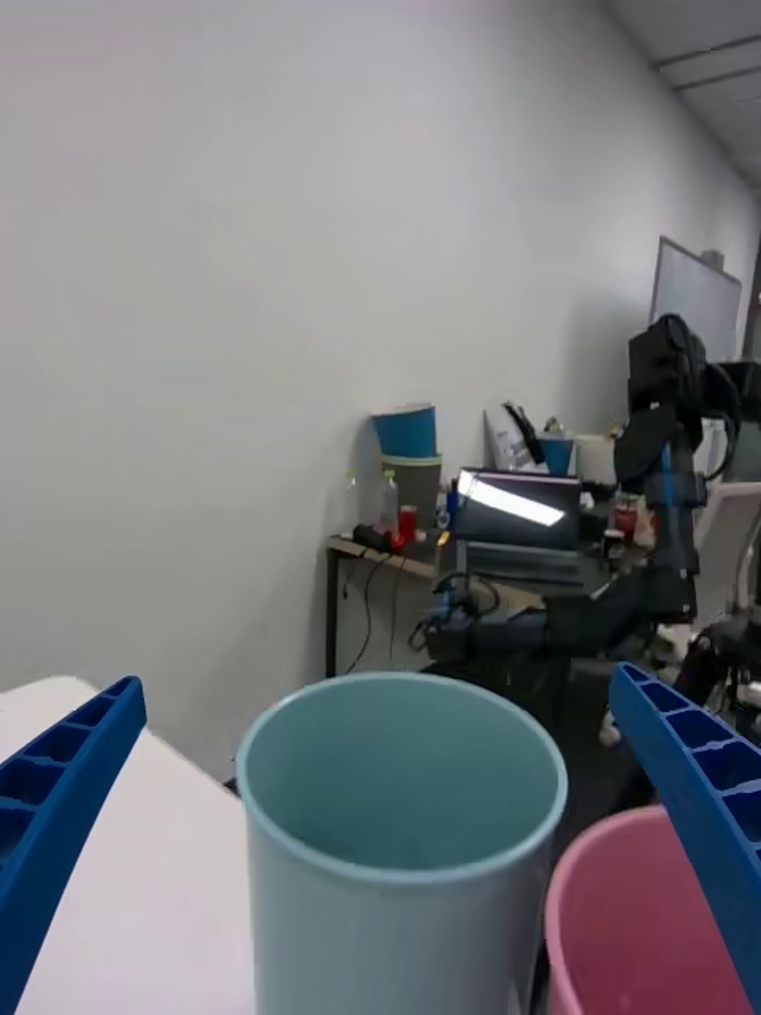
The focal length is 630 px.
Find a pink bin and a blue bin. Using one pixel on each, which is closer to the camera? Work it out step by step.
Pink bin: at (636, 922), depth ≈ 27.9 cm
Blue bin: at (395, 842), depth ≈ 40.8 cm
Compare the depths: 27.9 < 40.8
Closer to the camera: pink bin
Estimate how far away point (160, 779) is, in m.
0.621
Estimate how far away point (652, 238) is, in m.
3.470
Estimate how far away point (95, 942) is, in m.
0.447
